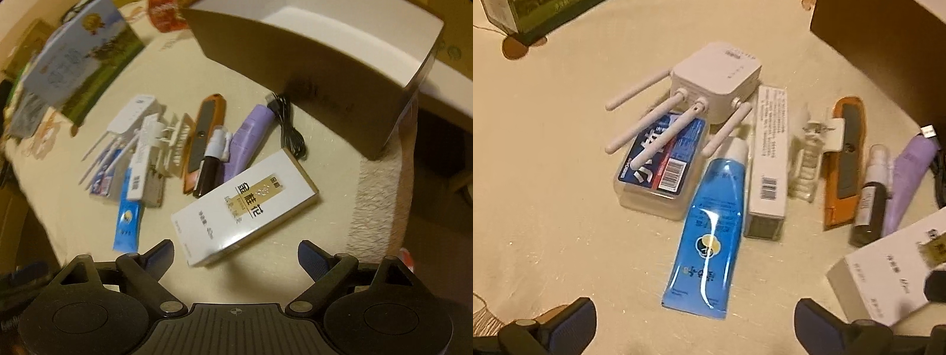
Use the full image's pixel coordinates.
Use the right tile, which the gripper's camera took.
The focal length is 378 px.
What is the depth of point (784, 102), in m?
0.305
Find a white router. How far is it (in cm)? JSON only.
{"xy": [718, 80], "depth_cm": 30.7}
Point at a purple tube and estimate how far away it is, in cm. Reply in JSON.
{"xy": [906, 179], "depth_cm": 29.6}
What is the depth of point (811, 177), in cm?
28.8
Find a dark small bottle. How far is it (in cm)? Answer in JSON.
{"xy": [871, 199], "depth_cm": 27.6}
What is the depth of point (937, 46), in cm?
27.7
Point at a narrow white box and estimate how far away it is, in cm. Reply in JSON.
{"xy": [768, 154], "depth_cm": 27.8}
